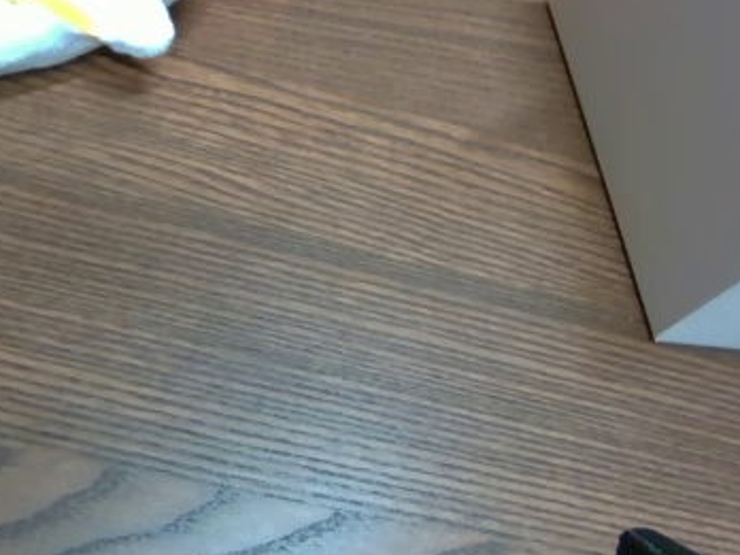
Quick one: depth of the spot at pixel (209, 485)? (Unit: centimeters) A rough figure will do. 18 centimeters
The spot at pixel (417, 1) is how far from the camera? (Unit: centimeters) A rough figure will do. 33 centimeters
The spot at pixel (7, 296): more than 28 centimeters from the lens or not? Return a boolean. False
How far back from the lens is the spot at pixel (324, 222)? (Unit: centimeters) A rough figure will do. 24 centimeters
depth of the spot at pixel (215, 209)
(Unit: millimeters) 227 millimeters
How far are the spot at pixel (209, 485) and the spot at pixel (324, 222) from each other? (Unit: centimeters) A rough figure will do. 10 centimeters
